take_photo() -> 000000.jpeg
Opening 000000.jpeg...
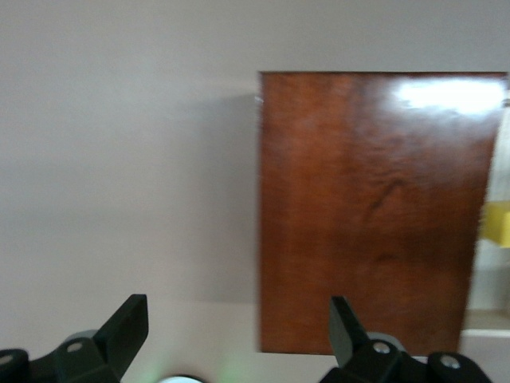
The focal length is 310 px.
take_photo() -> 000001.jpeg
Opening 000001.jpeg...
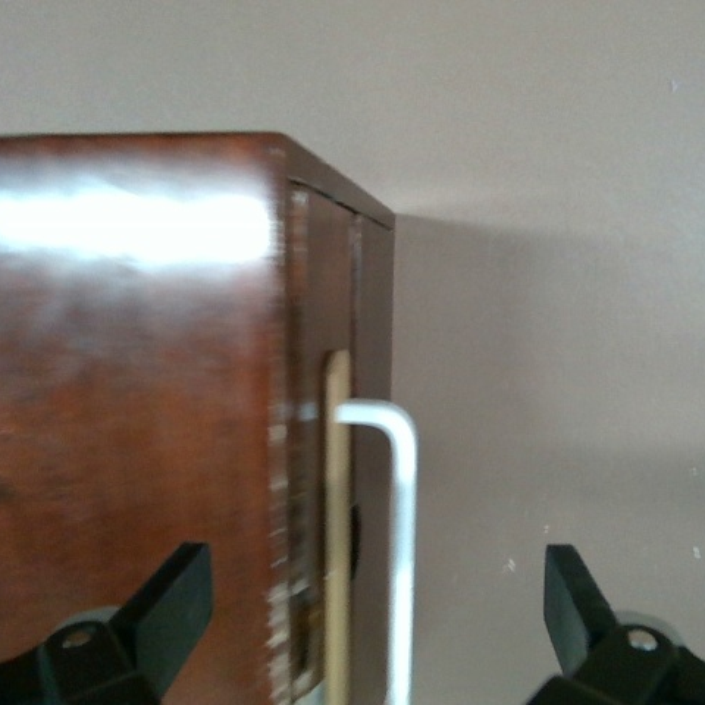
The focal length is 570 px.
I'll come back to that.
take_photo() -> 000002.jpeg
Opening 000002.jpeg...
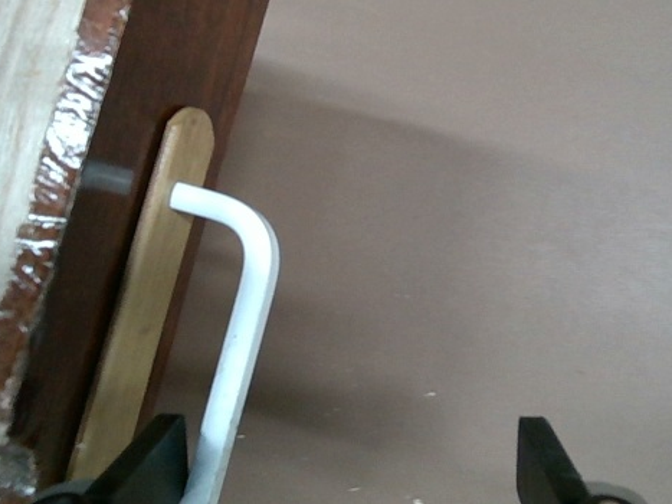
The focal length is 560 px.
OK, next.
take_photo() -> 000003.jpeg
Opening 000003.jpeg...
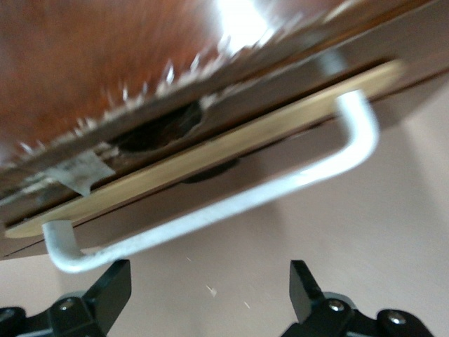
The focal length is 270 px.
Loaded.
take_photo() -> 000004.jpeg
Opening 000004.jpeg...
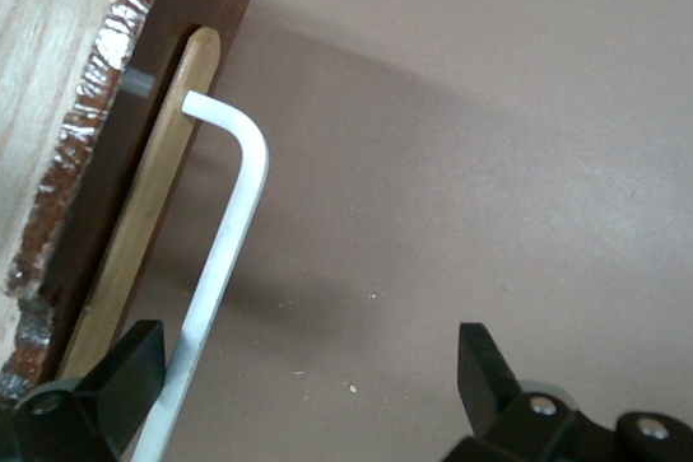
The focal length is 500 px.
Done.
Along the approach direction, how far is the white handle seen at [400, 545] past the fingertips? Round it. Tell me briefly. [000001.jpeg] 7 cm along the approach axis.
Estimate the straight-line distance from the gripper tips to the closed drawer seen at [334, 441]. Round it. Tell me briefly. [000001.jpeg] Something like 6 cm.
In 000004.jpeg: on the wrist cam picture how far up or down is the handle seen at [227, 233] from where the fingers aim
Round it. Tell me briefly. Should be 5 cm up.
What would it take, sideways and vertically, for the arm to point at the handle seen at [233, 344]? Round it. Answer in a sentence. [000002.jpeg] Correction is 3 cm to the left and 4 cm up.
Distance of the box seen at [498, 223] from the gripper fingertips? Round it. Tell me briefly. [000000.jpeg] 41 cm, roughly.
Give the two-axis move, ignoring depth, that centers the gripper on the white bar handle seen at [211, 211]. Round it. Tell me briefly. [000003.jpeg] Just 0 cm to the right and 5 cm up.
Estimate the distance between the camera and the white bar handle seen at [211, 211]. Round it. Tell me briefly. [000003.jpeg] 12 cm or so.
